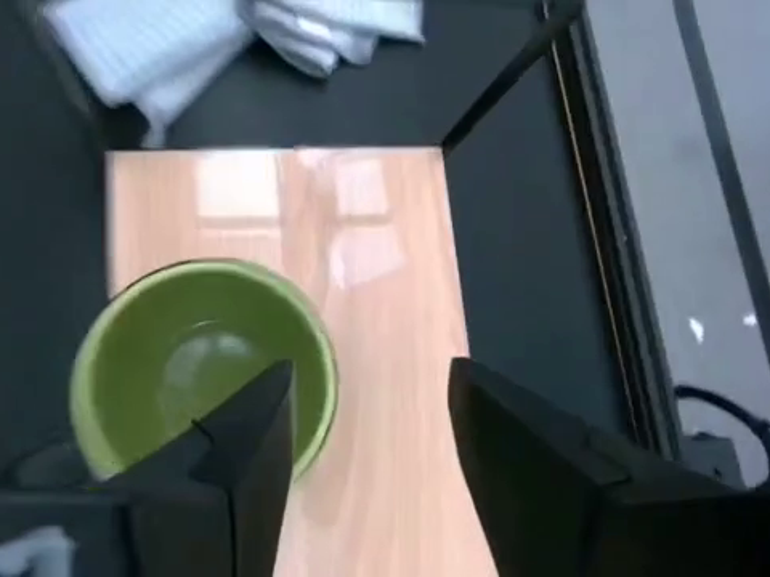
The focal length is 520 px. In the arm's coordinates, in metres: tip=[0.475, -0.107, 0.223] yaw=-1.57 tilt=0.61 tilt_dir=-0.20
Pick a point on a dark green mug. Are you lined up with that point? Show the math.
Dark green mug: pixel (204, 369)
Spot straight below the gripper: (320, 394)
Offset right in the image ≈ -0.041 m
Offset up in the image ≈ 0.010 m
Image right, in the arm's axes = (cos(yaw), sin(yaw)) = (cos(-1.57), sin(-1.57)) = (0.001, -1.000)
Image up, in the arm's axes = (-sin(yaw), cos(yaw)) = (1.000, 0.001)
Move = offset right × image right + offset up × image up = -0.041 × (0.001, -1.000) + 0.010 × (1.000, 0.001) = (0.010, 0.041) m
Target = tip + move = (0.475, -0.107) + (0.010, 0.041) = (0.485, -0.066) m
Length of the move = √(0.010² + 0.041²) = 0.042 m
Lined up (within 0.02 m)? 0.042 ≥ 0.02, so no
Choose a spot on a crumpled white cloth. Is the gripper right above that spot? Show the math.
Crumpled white cloth: pixel (207, 39)
Spot straight below the gripper: (320, 394)
Offset right in the image ≈ -0.057 m
Offset up in the image ≈ 0.232 m
Image right, in the arm's axes = (cos(yaw), sin(yaw)) = (cos(-1.57), sin(-1.57)) = (0.001, -1.000)
Image up, in the arm's axes = (-sin(yaw), cos(yaw)) = (1.000, 0.001)
Move = offset right × image right + offset up × image up = -0.057 × (0.001, -1.000) + 0.232 × (1.000, 0.001) = (0.232, 0.057) m
Target = tip + move = (0.475, -0.107) + (0.232, 0.057) = (0.707, -0.050) m
Length of the move = √(0.232² + 0.057²) = 0.239 m
Lined up (within 0.02 m)? 0.239 ≥ 0.02, so no
